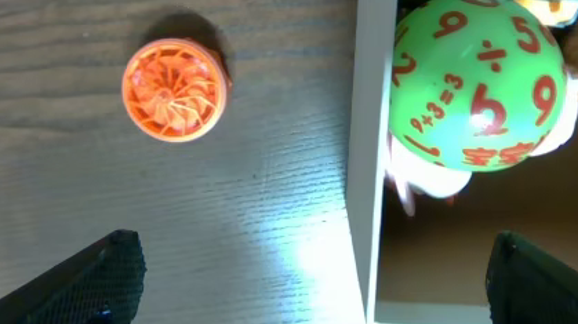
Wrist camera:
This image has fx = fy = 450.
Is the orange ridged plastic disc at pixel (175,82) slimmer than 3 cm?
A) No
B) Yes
A) No
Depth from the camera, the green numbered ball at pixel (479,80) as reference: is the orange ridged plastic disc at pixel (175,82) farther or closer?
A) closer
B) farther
B) farther
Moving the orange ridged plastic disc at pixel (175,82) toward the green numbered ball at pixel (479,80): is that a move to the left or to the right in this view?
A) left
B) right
B) right
